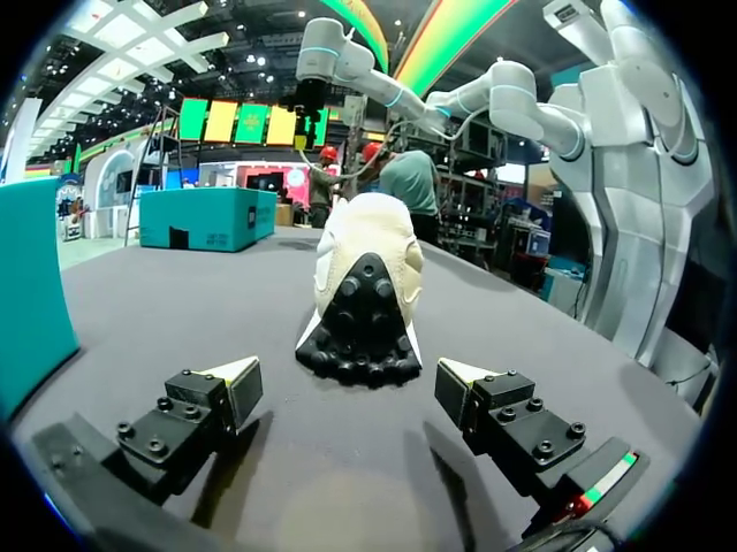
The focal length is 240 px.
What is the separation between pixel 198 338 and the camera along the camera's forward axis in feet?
0.55

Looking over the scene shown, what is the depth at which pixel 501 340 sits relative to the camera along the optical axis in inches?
8.69

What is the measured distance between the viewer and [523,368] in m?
0.17

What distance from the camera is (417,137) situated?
2141mm

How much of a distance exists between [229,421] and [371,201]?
5.59 inches

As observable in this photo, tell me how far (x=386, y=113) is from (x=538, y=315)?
245.4cm

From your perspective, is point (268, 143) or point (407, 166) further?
point (268, 143)

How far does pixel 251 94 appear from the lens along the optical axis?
158.35 inches

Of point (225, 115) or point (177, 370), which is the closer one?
point (177, 370)

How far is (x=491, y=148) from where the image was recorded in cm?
226.0

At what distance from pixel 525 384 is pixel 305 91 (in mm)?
630

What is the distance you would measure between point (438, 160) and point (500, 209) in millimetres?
970

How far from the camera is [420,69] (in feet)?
11.89

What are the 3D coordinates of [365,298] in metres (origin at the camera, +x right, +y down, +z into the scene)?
(0.003, 0.013, 0.134)

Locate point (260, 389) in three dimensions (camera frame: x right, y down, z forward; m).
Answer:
(-0.048, 0.055, 0.102)

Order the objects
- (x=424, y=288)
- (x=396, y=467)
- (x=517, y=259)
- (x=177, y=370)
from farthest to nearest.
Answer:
(x=517, y=259), (x=424, y=288), (x=177, y=370), (x=396, y=467)

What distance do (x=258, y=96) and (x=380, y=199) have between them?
6.10 meters

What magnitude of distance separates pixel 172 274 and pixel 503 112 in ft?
2.34

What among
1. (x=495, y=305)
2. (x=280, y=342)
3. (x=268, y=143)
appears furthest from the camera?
(x=268, y=143)

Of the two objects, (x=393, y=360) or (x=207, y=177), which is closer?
(x=393, y=360)

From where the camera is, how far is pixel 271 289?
11.88 inches

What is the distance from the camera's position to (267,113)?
14.063 feet

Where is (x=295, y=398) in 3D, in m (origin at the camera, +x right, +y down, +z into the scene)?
(-0.039, 0.075, 0.131)
